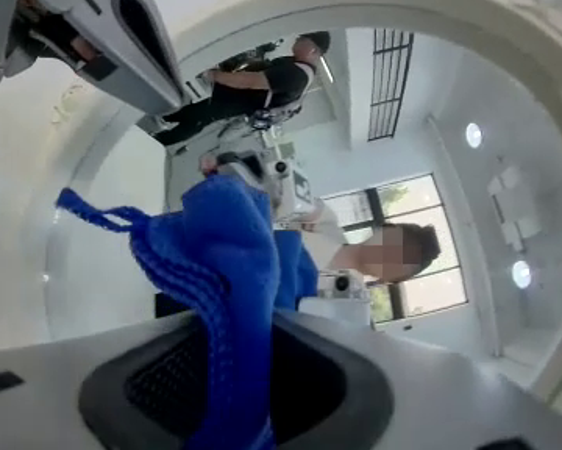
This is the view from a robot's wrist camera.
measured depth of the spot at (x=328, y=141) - 6.38 m
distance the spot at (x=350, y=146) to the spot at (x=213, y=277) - 6.77 m
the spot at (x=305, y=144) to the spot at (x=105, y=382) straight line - 6.88 m
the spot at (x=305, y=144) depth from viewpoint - 6.48 m
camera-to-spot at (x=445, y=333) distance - 5.12 m
